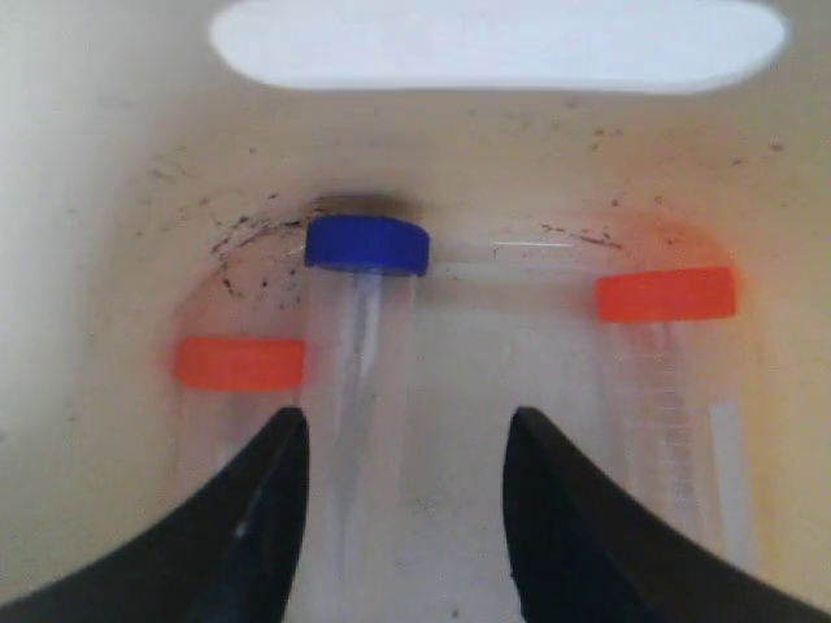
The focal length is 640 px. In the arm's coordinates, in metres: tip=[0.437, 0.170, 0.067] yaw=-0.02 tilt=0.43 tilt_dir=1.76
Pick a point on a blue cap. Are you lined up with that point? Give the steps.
Blue cap: pixel (387, 245)
Where the gripper would land: (428, 409)
Offset right in the image ≈ -0.010 m
Offset up in the image ≈ 0.045 m
Image right, in the arm's axes = (cos(yaw), sin(yaw)) = (cos(-0.02), sin(-0.02)) = (1.000, -0.020)
Image up, in the arm's axes = (-sin(yaw), cos(yaw)) = (0.020, 1.000)
Move = offset right × image right + offset up × image up = -0.010 × (1.000, -0.020) + 0.045 × (0.020, 1.000) = (-0.009, 0.045) m
Target = tip + move = (0.437, 0.170) + (-0.009, 0.045) = (0.428, 0.215) m
Length of the move = √((-0.009)² + 0.045²) = 0.046 m
Lined up (within 0.02 m)? 0.046 ≥ 0.02, so no
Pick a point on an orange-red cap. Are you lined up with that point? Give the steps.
Orange-red cap: pixel (688, 292)
Where the gripper would land: (428, 409)
Offset right in the image ≈ 0.068 m
Offset up in the image ≈ 0.034 m
Image right, in the arm's axes = (cos(yaw), sin(yaw)) = (cos(-0.02), sin(-0.02)) = (1.000, -0.020)
Image up, in the arm's axes = (-sin(yaw), cos(yaw)) = (0.020, 1.000)
Move = offset right × image right + offset up × image up = 0.068 × (1.000, -0.020) + 0.034 × (0.020, 1.000) = (0.069, 0.033) m
Target = tip + move = (0.437, 0.170) + (0.069, 0.033) = (0.506, 0.203) m
Length of the move = √(0.069² + 0.033²) = 0.076 m
Lined up (within 0.02 m)? 0.076 ≥ 0.02, so no
